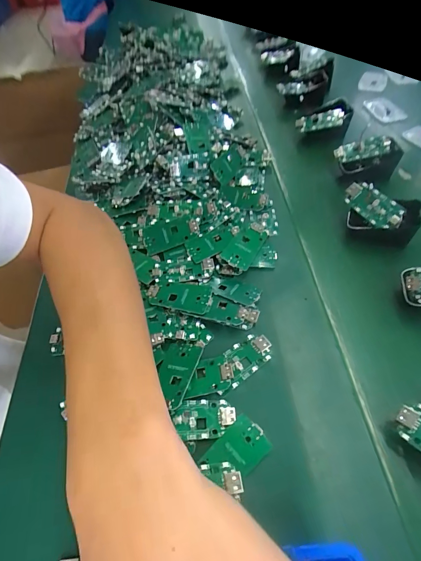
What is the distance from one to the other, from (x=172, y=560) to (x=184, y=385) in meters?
0.147

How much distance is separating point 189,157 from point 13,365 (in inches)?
12.51

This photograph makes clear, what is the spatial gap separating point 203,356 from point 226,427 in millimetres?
62

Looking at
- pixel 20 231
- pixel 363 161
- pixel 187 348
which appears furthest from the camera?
pixel 363 161

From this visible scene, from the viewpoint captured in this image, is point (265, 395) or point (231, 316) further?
point (231, 316)

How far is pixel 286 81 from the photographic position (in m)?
0.540

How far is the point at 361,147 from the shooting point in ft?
1.330

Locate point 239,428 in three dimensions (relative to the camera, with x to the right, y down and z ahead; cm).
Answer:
(2.2, 11.4, 24.9)

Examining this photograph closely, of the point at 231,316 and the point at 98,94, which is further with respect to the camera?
the point at 98,94

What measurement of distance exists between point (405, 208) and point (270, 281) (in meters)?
0.160

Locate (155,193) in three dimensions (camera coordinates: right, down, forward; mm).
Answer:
(-66, -105, 391)

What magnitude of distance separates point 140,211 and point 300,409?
27.4 centimetres

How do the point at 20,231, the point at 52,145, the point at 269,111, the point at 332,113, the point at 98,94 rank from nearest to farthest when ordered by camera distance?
1. the point at 20,231
2. the point at 332,113
3. the point at 269,111
4. the point at 98,94
5. the point at 52,145

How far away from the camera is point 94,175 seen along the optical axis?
0.450 m

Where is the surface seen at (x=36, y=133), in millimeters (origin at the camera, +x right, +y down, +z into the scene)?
(-478, -405, 891)

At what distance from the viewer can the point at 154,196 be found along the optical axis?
0.393m

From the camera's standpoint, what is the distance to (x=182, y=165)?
0.400m

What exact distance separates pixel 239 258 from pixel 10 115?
85.5cm

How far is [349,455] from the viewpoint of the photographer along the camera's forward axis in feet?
0.764

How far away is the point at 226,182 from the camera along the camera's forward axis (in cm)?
41.1

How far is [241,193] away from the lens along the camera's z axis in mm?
398

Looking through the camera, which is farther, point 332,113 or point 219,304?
point 332,113

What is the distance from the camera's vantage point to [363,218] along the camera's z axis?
34.9 cm
